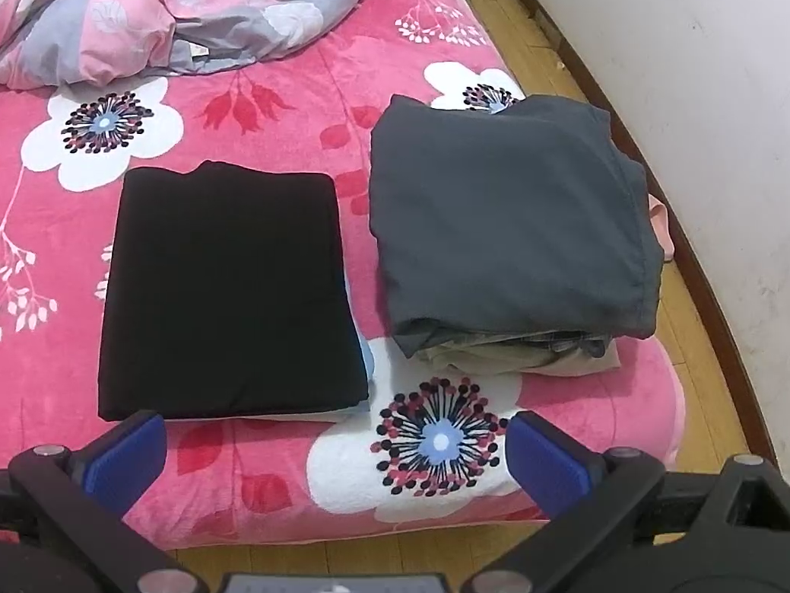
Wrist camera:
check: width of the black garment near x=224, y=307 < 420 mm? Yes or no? Yes
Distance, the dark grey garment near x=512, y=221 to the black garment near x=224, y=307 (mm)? Around 266 mm.
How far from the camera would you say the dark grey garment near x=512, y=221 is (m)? I'd estimate 0.470 m.
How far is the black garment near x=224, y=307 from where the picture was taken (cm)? Roughly 51.3 cm.
